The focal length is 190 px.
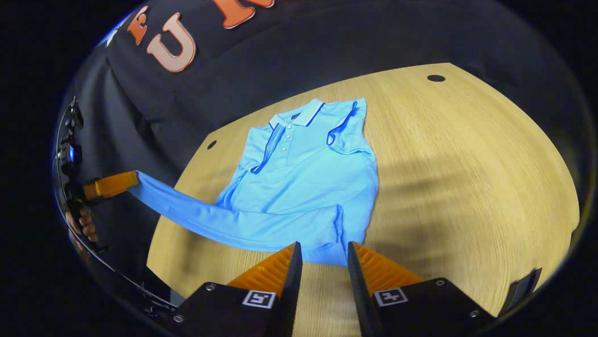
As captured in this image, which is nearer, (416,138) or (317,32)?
(416,138)

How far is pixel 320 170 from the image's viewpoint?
298 mm

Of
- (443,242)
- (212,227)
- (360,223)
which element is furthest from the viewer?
(212,227)

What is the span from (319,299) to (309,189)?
184mm

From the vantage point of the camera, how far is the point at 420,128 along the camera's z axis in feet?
0.840

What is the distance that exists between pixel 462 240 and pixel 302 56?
1.979 ft

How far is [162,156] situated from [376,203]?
0.989 meters

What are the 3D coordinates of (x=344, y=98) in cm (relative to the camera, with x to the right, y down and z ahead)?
(11.5, -20.6, 43.2)

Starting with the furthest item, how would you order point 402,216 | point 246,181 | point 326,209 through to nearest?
point 246,181 > point 326,209 > point 402,216

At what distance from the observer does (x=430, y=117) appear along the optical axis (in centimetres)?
25.9

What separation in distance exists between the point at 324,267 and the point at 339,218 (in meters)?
0.076

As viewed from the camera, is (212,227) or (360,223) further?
(212,227)

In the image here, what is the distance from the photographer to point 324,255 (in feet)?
0.662

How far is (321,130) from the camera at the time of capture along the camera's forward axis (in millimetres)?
371

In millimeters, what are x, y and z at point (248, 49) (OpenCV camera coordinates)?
(-169, -411, 435)

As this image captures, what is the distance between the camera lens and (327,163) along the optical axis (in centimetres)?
30.1

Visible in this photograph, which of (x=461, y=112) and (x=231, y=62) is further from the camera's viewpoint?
(x=231, y=62)

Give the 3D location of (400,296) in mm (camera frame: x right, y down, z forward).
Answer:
(45, 70, 56)

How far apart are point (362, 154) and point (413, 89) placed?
25.7cm

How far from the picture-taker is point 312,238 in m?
0.226

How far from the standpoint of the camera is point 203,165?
0.565 meters

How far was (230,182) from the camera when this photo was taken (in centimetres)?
38.3

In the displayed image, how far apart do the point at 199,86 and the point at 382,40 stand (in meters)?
0.657
